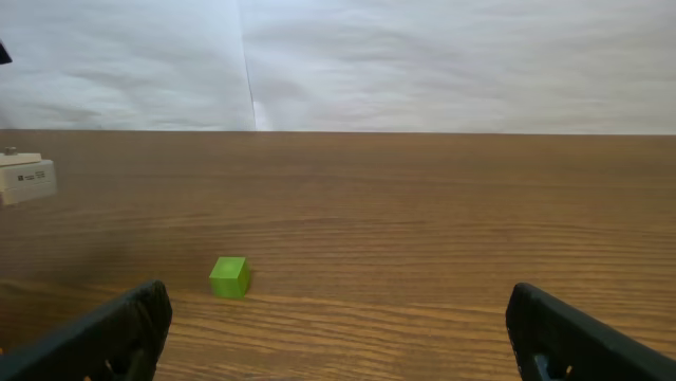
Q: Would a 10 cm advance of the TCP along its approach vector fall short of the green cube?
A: Yes
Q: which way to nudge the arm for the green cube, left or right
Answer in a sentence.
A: I'm going with left.
